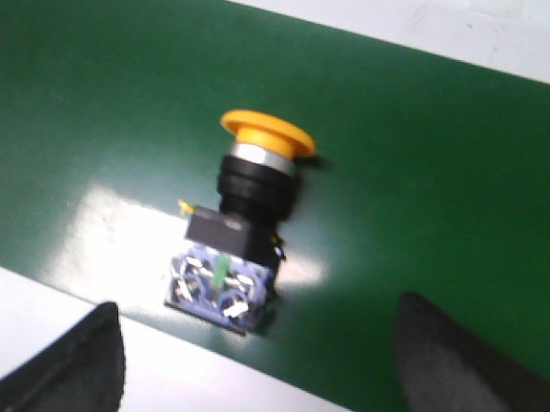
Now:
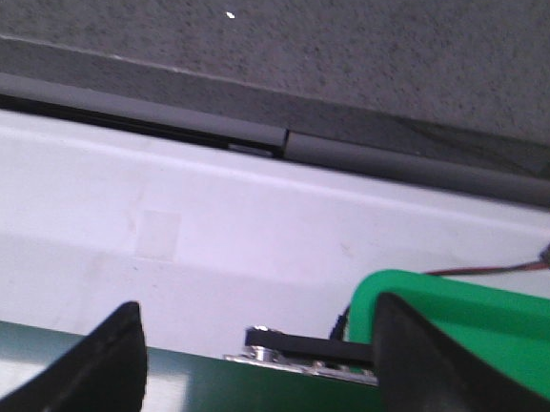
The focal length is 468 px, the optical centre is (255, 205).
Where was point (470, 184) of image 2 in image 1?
out of view
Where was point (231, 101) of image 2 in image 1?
out of view
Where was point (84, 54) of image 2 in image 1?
out of view
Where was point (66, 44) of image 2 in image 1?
out of view
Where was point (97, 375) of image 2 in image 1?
on the gripper
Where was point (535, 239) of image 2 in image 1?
out of view
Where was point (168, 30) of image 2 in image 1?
out of view
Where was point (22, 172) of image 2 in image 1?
out of view
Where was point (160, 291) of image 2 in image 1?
[503, 56]
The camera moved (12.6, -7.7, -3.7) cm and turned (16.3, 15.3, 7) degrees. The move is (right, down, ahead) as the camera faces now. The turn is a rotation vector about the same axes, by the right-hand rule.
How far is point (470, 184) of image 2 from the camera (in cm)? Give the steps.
Match in image 1: out of view, so can't triangulate
Depth by eye ≈ 41.5 cm
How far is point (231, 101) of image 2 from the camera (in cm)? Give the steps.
Match in image 1: out of view, so can't triangulate
Depth by eye ≈ 34.7 cm
